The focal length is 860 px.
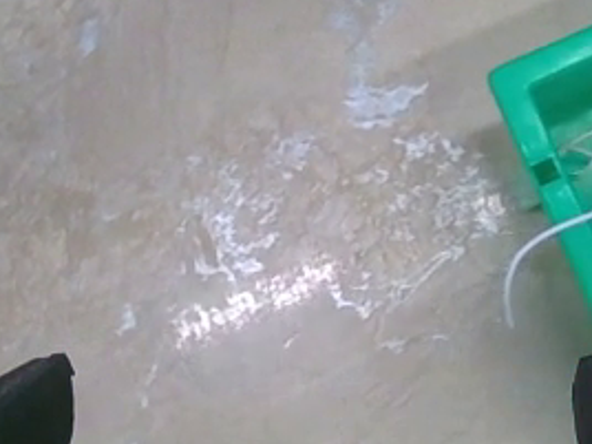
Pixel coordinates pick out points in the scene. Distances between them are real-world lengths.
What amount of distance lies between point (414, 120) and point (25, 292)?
0.175 metres

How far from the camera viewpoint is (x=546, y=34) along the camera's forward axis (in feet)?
1.078

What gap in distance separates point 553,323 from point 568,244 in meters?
0.084

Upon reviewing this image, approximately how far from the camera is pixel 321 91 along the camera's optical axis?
1.132 ft

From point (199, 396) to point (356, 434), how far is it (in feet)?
0.212

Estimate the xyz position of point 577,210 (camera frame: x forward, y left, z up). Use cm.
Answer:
(24.7, -8.3, 0.3)

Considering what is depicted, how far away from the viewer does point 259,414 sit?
34.3cm

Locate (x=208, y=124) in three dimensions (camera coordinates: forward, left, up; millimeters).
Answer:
(353, 35, 39)

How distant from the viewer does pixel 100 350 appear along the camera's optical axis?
357 mm

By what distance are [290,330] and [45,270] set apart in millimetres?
106

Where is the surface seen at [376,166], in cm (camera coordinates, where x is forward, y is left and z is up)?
(33.9, -3.2, 2.2)

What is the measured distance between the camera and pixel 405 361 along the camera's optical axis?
1.091 ft

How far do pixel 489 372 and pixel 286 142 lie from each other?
12.0 centimetres

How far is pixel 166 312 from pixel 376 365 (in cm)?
8.7

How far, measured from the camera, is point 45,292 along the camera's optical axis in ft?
1.192

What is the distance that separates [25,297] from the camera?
365 millimetres

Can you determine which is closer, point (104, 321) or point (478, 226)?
point (478, 226)

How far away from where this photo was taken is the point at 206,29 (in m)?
0.356

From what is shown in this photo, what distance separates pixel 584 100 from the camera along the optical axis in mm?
306
